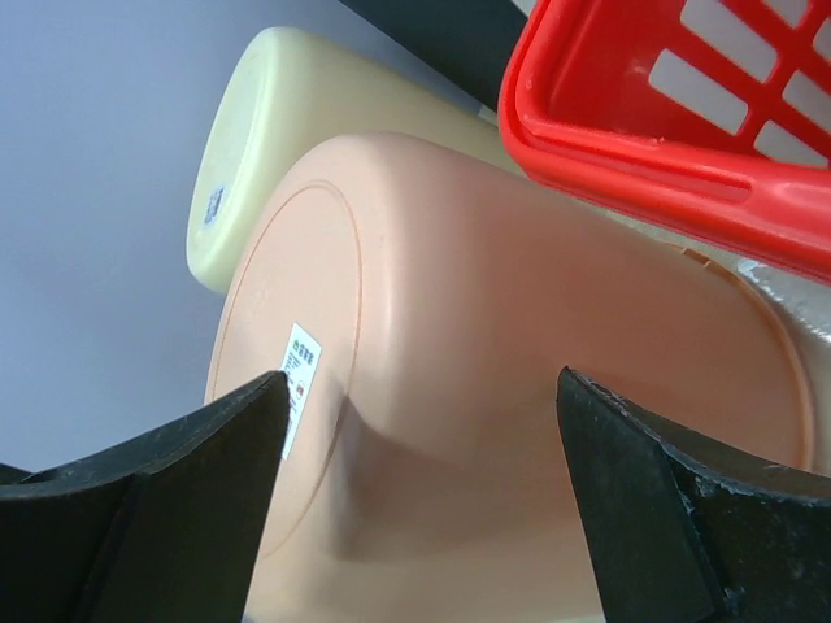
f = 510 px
(1) how far from the red basket seen at [653, 109] are the gripper tips right now
Solution: 0.099 metres.
(2) If the hand keeps moving straight where it points, how far until the fingertips are level with the large container seen at [422, 288]?
Solution: 0.013 metres.
